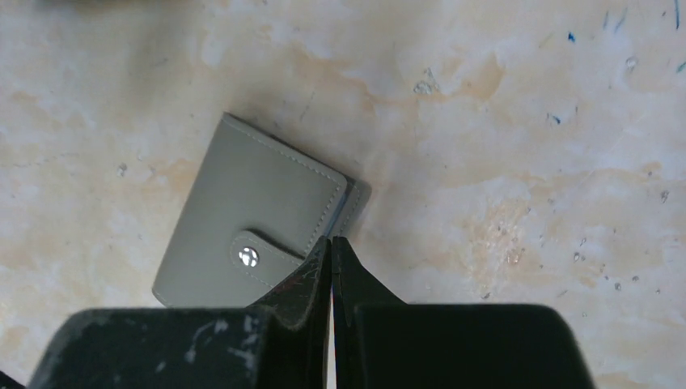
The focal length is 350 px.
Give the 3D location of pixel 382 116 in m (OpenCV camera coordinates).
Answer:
(0.018, -0.038, 0.166)

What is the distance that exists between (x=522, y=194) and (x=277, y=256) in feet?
0.373

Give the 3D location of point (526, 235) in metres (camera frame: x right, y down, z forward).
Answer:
(0.083, 0.017, 0.158)

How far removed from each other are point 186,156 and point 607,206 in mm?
205

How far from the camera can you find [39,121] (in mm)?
207

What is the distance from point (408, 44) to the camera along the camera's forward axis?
0.526ft

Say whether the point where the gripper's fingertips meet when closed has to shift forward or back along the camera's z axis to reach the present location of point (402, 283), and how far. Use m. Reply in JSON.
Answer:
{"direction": "forward", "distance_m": 0.022}

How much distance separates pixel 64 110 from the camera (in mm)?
203

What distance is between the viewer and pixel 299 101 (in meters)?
0.174

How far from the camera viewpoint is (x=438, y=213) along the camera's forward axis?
16.5 cm

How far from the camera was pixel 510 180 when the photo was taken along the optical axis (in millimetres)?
157

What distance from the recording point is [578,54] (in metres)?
0.147

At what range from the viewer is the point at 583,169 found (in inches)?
5.91

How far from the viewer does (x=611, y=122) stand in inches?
5.76

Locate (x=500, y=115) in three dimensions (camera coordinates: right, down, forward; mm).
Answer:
(70, -36, 155)

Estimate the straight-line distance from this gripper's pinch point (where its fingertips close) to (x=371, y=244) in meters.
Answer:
0.030

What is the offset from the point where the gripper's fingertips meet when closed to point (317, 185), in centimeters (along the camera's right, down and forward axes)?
(-0.7, -2.6, 0.6)

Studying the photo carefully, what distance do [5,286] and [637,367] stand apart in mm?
356

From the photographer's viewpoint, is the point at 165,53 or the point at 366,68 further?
the point at 165,53

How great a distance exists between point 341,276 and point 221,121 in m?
0.110

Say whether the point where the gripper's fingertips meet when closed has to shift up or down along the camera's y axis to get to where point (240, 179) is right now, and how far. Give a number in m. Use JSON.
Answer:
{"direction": "up", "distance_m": 0.029}

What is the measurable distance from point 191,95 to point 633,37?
20.5 centimetres

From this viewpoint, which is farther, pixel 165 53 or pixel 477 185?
pixel 165 53

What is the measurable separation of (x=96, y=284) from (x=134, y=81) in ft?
0.402

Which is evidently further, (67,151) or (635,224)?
(67,151)
